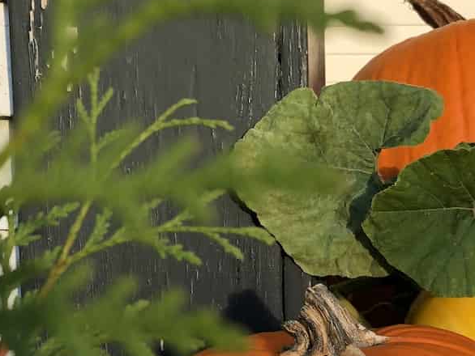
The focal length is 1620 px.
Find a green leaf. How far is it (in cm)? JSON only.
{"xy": [336, 163], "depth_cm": 124.5}
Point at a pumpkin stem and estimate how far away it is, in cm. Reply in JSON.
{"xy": [327, 332], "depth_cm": 105.5}
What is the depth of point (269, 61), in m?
1.208
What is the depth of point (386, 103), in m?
1.248
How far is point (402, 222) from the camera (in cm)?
117.9
